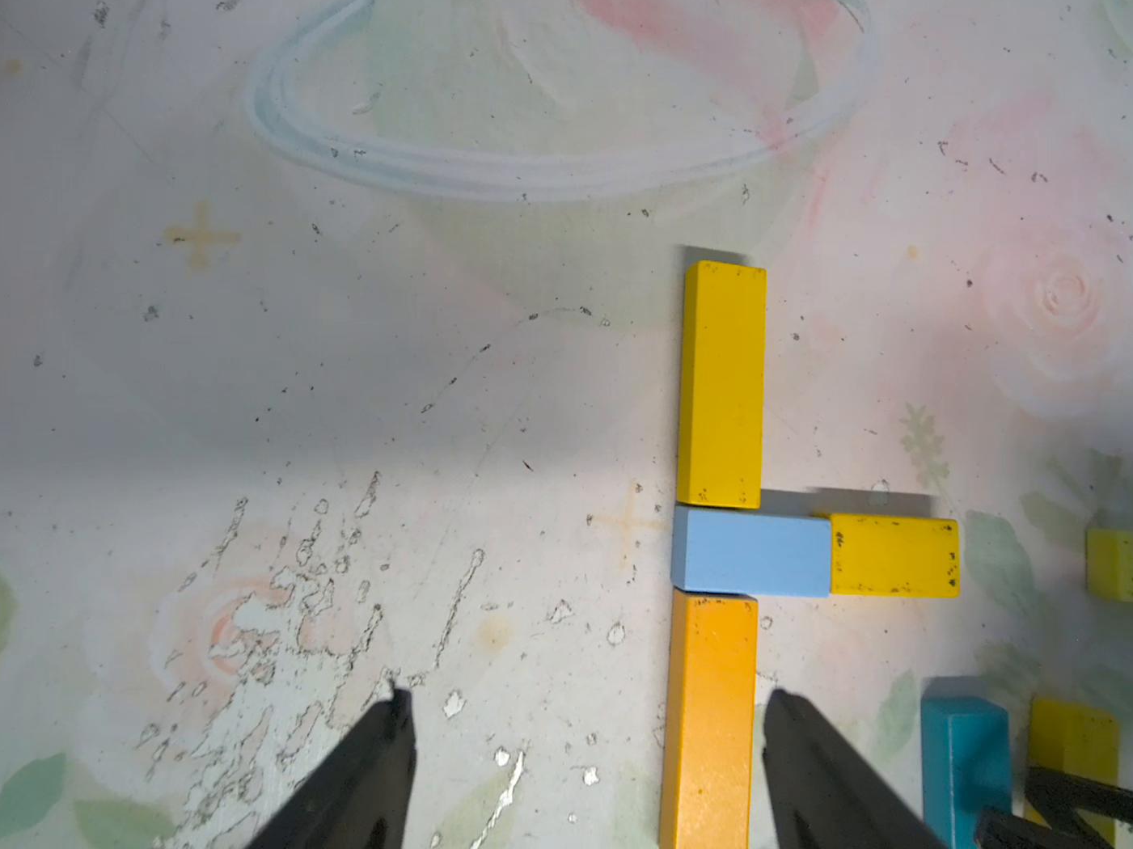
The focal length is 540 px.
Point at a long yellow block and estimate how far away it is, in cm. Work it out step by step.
Location: (721, 321)
Endpoints: (718, 506), (727, 264)
Apparent size = sqrt((727 - 718)^2 + (506 - 264)^2) = 242 px
Physical size: about 8.9 cm
Distance from the camera = focal length * physical size / apparent size = 540 * 8.9 / 242 = 19.9 cm
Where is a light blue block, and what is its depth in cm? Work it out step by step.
Location: (748, 554)
Endpoints: (673, 547), (830, 557)
Apparent size = sqrt((830 - 673)^2 + (557 - 547)^2) = 157 px
Physical size: about 6.2 cm
Distance from the camera = focal length * physical size / apparent size = 540 * 6.2 / 157 = 21.3 cm
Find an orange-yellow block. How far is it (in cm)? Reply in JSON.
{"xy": [1071, 745], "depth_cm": 22.4}
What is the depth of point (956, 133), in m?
0.261
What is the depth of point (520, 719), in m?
0.199
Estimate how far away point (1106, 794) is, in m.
0.205
